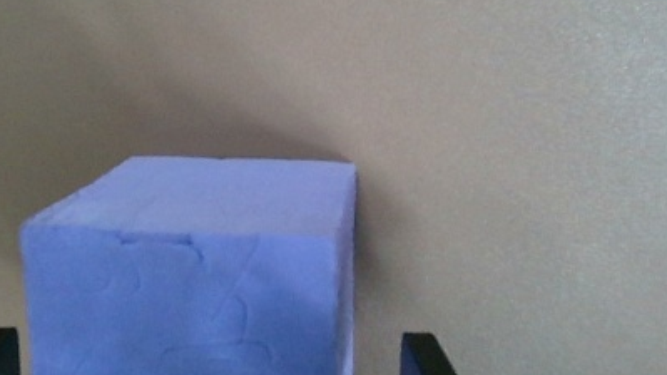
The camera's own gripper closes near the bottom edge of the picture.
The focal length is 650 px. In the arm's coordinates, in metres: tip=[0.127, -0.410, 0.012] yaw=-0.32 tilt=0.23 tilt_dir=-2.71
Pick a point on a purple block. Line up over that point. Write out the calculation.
Purple block: at (191, 328)
Where the gripper would land: (212, 364)
Offset right in the picture ≈ 0.005 m (measured parallel to the ground, though from here the point appears left of the landing spot)
Offset up in the picture ≈ 0.034 m
Picture right, in the arm's axes = (cos(yaw), sin(yaw)) = (cos(-0.32), sin(-0.32)) = (0.949, -0.315)
Picture up, in the arm's axes = (-sin(yaw), cos(yaw)) = (0.315, 0.949)
Move = offset right · picture right + offset up · picture up = 0.005 · (0.949, -0.315) + 0.034 · (0.315, 0.949) = (0.015, 0.031) m
New position = tip + move = (0.127, -0.410) + (0.015, 0.031) = (0.142, -0.379) m
Length of the move = √(0.015² + 0.031²) = 0.034 m
Lined up before the move (within 0.02 m)? 0.034 ≥ 0.02, so no
